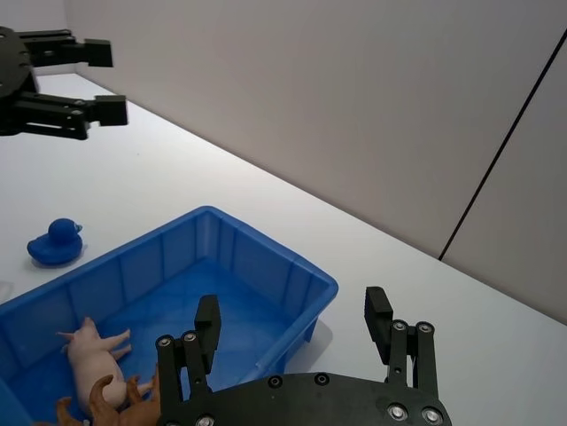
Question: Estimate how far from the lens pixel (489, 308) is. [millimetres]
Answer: 429 millimetres

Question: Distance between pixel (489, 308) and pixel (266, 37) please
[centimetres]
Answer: 48.0 centimetres

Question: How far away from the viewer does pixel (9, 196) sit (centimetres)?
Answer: 44.4 centimetres

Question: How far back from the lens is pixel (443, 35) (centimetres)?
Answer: 39.2 centimetres

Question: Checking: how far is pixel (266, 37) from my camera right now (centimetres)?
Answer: 51.5 centimetres

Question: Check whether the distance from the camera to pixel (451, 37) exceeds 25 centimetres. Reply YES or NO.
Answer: YES

